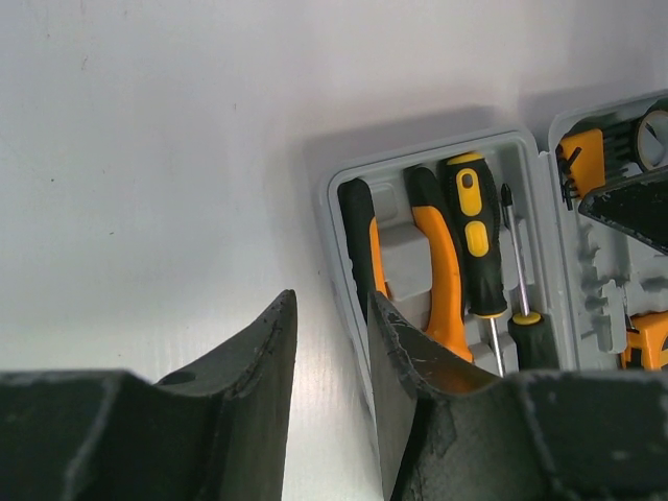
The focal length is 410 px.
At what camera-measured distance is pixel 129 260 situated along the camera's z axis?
17.2cm

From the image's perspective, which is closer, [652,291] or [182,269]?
[182,269]

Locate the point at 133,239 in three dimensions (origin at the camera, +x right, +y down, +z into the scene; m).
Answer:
(-0.087, -0.005, 0.172)

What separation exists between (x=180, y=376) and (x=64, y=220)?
125mm

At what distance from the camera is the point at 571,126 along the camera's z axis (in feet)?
0.73

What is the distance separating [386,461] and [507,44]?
22.7 cm

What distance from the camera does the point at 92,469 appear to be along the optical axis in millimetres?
31

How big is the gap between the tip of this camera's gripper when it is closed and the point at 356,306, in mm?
36

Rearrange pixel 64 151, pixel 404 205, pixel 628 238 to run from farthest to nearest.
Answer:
pixel 628 238, pixel 404 205, pixel 64 151

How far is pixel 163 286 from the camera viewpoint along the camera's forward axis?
0.581ft

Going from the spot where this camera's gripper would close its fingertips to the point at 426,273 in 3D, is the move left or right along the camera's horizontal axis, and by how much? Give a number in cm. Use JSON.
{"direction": "right", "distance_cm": 4.6}

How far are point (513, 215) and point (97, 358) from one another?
0.689 ft

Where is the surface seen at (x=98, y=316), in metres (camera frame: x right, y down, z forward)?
(-0.101, 0.028, 0.170)

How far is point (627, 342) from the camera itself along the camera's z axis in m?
0.26

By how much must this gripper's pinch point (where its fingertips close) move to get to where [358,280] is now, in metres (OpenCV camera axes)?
(0.012, -0.005, 0.035)

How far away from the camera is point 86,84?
161mm

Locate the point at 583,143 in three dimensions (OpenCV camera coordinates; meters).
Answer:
(0.139, -0.061, 0.226)

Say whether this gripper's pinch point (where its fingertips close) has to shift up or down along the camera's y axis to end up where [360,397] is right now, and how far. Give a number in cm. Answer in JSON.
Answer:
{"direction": "down", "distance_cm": 5.8}

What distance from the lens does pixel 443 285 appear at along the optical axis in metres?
0.20

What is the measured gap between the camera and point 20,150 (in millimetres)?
156

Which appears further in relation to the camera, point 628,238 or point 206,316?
point 628,238

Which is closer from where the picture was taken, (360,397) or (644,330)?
(360,397)

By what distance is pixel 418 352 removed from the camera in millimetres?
89

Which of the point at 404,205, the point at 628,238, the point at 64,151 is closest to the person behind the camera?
the point at 64,151

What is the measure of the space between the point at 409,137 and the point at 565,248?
0.10 metres

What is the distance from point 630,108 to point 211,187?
0.785 ft

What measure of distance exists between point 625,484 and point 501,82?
0.24m
